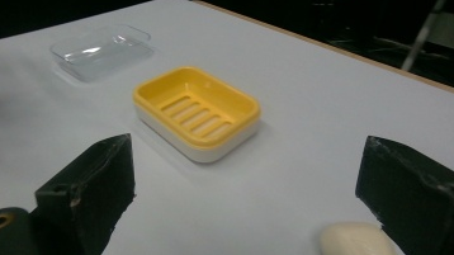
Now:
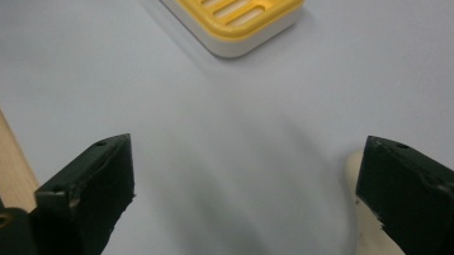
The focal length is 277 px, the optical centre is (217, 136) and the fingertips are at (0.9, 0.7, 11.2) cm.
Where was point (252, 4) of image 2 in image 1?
[221, 121]
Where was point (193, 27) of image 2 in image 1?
[175, 141]
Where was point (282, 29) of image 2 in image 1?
[247, 137]
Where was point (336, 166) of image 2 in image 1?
[310, 243]
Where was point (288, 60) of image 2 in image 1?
[256, 160]
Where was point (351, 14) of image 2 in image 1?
[299, 122]
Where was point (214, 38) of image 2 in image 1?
[193, 148]
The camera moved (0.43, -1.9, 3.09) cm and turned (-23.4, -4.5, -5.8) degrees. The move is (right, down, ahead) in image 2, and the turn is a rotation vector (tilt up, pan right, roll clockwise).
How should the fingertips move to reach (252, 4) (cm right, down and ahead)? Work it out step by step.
In image 1: (221, 121)
Lens distortion: small
Without the rotation = (221, 121) rotated by (23.4, 4.5, 5.8) degrees = (253, -1)
Shift in y = -1 - 4 = -5 px, too small to triangulate
Depth ≈ 24.7 cm
Right of the camera ≈ 3.2 cm
Down from the camera ≈ -11.9 cm
Offset = (right, down, depth) - fingertips = (3.2, -11.9, 24.7) - (0.9, 0.7, 11.2) = (2.3, -12.6, 13.5) cm
Between the fingers? no
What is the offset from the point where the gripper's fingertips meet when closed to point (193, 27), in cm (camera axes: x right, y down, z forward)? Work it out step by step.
In image 1: (175, 141)
Lens distortion: small
Without the rotation = (175, 141) rotated by (23.4, 4.5, 5.8) degrees = (201, 19)
Shift in x = 201 - 193 = 8 px, too small to triangulate
Depth ≈ 22.6 cm
Right of the camera = (x - centre x) · depth / focal length = (193 - 217) · 22.6 / 277 = -2.0 cm
Down from the camera = (y - centre y) · depth / focal length = (27 - 136) · 22.6 / 277 = -8.9 cm
Offset = (right, down, depth) - fingertips = (-2.0, -8.9, 22.6) - (0.9, 0.7, 11.2) = (-2.9, -9.6, 11.4) cm
Between the fingers? no
